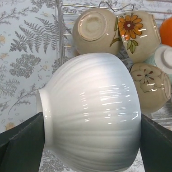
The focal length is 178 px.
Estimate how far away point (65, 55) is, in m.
0.437
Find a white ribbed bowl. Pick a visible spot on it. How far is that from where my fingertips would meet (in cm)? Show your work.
Where the fingertips would meet: pixel (91, 117), depth: about 14.9 cm
White ribbed bowl: pixel (90, 112), depth: about 12.6 cm
Forward = object depth - fingertip depth = 12.6 - 14.9 = -2.3 cm
Right of the fingertips: about 0.0 cm
Down from the fingertips: about -0.6 cm
Straight-line distance = sqrt(forward^2 + right^2 + down^2) = sqrt((-2.3)^2 + 0.0^2 + (-0.6)^2) = 2.4 cm
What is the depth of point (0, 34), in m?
0.415
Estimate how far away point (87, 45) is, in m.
0.352
